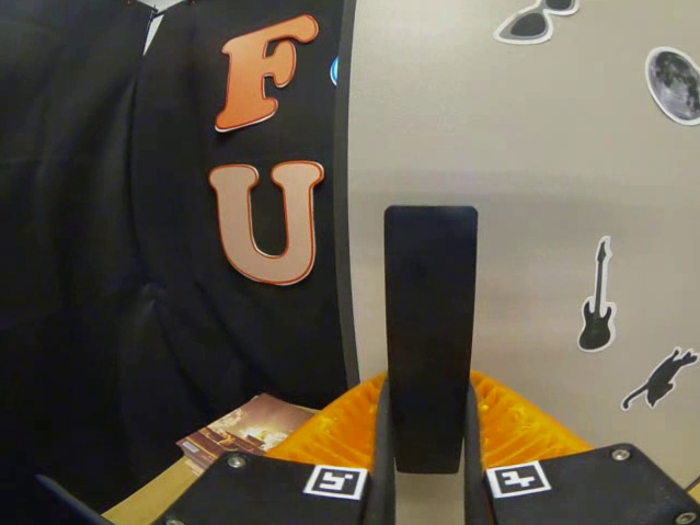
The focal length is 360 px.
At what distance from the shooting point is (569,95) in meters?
0.116

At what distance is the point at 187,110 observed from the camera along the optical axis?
29.33 inches

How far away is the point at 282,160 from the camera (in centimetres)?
67.2

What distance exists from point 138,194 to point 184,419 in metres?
0.667

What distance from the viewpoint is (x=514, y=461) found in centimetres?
7.4

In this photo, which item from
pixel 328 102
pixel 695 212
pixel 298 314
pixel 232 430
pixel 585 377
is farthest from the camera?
pixel 298 314

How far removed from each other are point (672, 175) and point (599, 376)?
0.122 metres

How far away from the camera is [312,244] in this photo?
0.676 metres

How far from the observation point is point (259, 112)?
68.0 centimetres

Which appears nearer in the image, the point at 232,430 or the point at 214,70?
the point at 232,430

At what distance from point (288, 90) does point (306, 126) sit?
110 millimetres

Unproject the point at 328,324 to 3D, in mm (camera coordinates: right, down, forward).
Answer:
(-47, 142, 706)

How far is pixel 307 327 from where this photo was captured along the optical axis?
726mm

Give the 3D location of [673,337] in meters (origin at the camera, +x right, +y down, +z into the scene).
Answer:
(0.163, 0.053, 0.128)

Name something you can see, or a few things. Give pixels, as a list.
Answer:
- dark upright handle [432, 332]
- pale shoe cabinet door [573, 179]

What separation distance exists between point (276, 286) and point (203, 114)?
0.485 meters

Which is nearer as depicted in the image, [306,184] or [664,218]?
[664,218]

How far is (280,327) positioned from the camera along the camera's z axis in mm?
749
